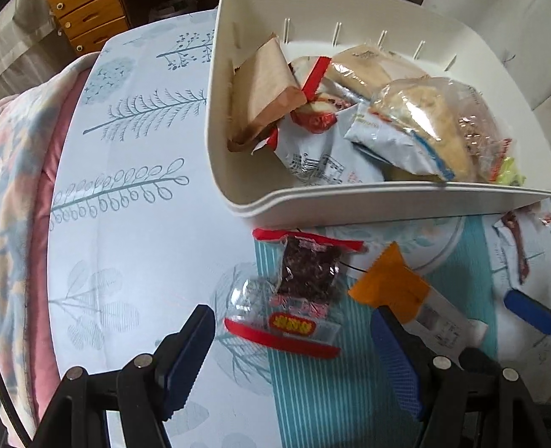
Prompt: What distance separates the pale blue leaf-print cloth at (140,218) from the camera in centimeters? Answer in a sentence.
Response: The z-distance from the camera to the pale blue leaf-print cloth at (140,218) is 19.0 centimetres.

Prompt: Kindly provide the distance between the pale blue leaf-print cloth at (140,218) and the point at (167,407). Use centimeters. Answer in a sentence.
Response: The segment joining the pale blue leaf-print cloth at (140,218) and the point at (167,407) has a length of 16.2 centimetres.

Prompt: Estimate how far from the lens the point at (245,245) is. Use centimeters. Tell me briefly.
Response: The point at (245,245) is at a depth of 18.8 centimetres.

Prompt: How big is the depth gap between the point at (377,364) and the point at (167,407) in centimeters? Answer in a sentence.
Response: The depth offset of the point at (377,364) relative to the point at (167,407) is 10.7 centimetres.

Prompt: Tell me how far into the scene the point at (177,83) sits, measured from the camera. Use centimeters. Answer in a sentence.
Response: From where the picture was taken, the point at (177,83) is about 23.2 centimetres away.

Prompt: Would you say the point at (71,305) sits under 9.8 centimetres away from the camera? Yes or no?
Response: No.

Prompt: How far away does the point at (182,136) sit from the point where this was shot in centimeters? Answer in a sentence.
Response: The point at (182,136) has a depth from the camera of 21.2 centimetres.

Prompt: Estimate the distance from the camera to the point at (351,321). Use centimeters. Answer in a sentence.
Response: Relative to the camera, the point at (351,321) sits at a depth of 17.5 centimetres.

